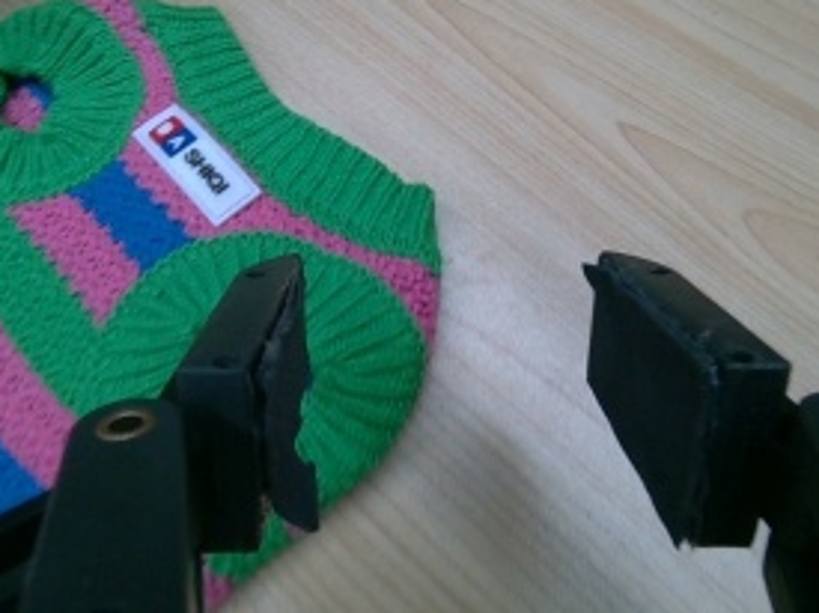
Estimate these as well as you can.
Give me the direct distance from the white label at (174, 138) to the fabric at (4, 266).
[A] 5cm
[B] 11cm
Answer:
A
